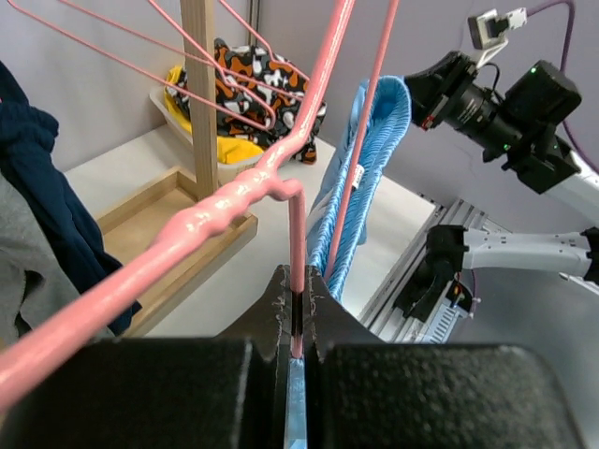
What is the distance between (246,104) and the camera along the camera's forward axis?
75.5 cm

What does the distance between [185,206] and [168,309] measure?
0.250 meters

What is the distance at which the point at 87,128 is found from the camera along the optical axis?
2.632ft

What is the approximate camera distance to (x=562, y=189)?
0.492m

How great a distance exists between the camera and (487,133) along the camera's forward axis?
1.560 feet

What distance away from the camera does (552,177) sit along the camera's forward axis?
477 millimetres

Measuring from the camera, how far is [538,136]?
1.478 ft

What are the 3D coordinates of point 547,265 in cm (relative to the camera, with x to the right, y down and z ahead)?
(40.5, 6.5, 59.8)

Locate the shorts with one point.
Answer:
[374,168]

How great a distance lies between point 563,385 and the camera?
66.1 centimetres

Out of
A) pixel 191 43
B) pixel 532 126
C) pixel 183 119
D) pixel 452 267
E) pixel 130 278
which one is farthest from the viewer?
pixel 183 119

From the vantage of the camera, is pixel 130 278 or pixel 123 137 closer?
pixel 130 278

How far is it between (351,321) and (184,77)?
90.3cm

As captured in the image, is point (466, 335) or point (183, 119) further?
point (183, 119)

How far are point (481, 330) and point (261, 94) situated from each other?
27.72 inches

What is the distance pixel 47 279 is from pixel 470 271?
77.6cm

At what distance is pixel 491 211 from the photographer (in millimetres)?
934

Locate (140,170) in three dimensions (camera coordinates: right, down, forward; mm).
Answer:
(-379, -130, 845)
